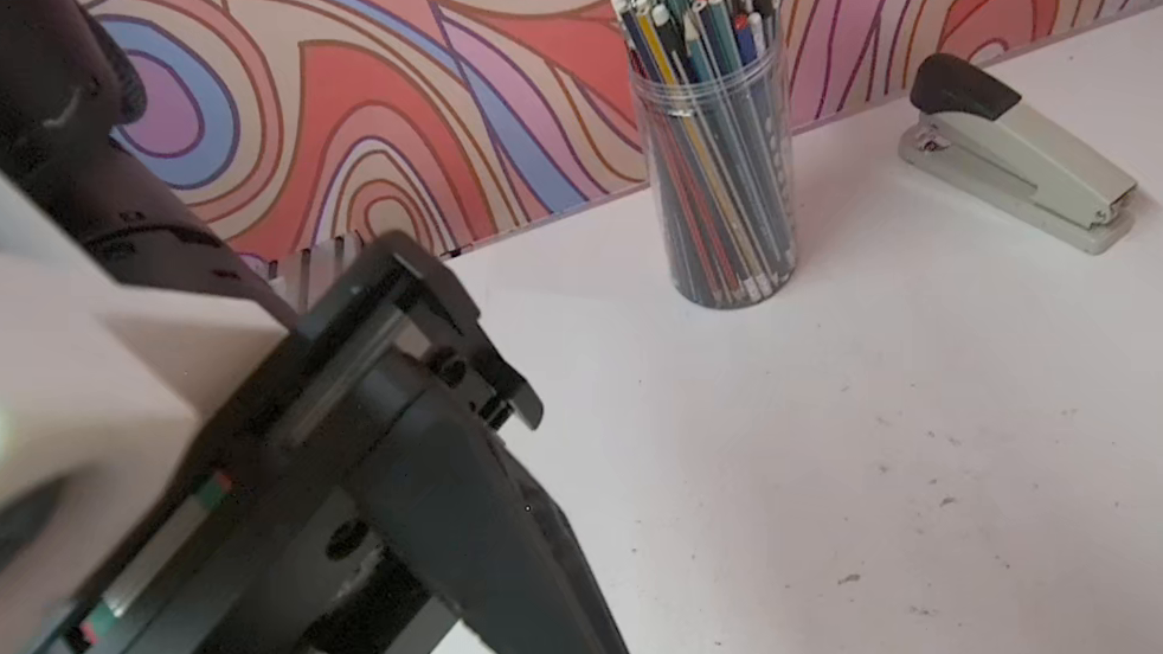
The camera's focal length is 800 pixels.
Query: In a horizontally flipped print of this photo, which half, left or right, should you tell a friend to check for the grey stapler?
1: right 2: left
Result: 2
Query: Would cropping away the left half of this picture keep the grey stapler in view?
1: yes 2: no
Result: 1
